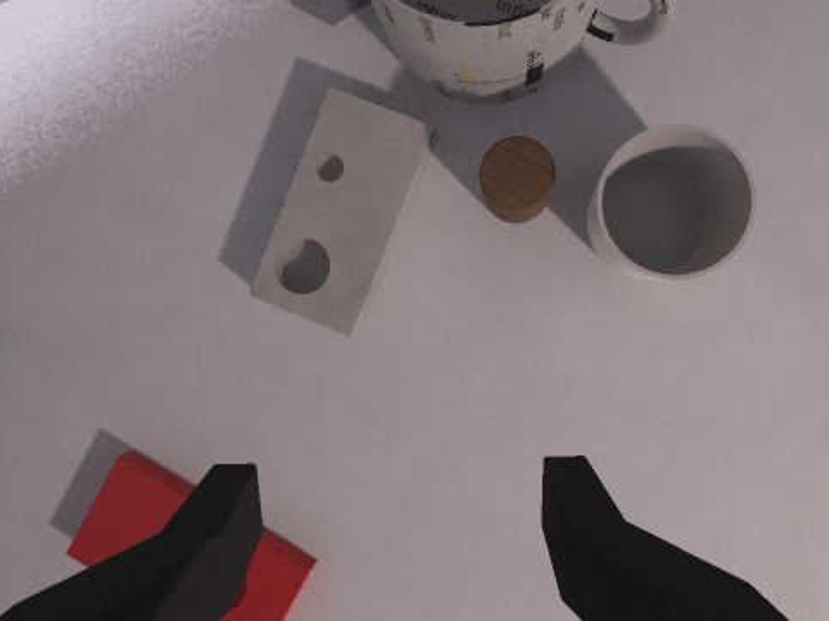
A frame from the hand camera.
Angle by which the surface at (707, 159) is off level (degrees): 87
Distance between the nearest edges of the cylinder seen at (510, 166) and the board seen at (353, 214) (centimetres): 3
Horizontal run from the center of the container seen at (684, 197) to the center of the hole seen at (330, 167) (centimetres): 14
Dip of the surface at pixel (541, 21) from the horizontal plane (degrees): 90
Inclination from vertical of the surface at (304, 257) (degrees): 90
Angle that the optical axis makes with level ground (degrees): 82
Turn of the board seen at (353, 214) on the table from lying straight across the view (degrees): 68
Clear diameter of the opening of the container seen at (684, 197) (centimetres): 5
